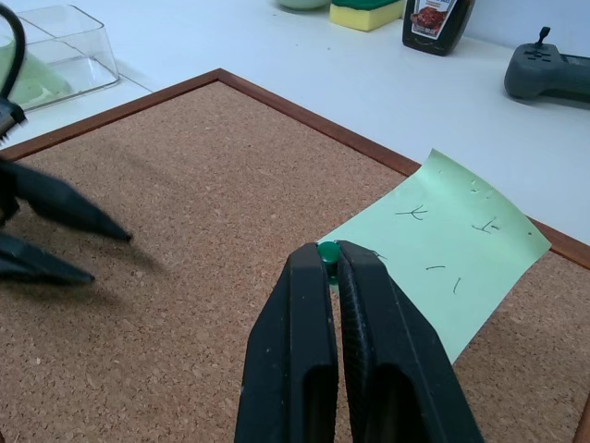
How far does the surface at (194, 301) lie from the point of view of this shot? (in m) 0.18 meters
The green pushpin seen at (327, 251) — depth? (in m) 0.10 meters
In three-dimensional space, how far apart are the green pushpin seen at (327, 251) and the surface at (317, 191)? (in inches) 6 inches
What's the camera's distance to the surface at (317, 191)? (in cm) 25 centimeters
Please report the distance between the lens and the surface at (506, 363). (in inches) 7 inches
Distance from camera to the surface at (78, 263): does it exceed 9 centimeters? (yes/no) yes
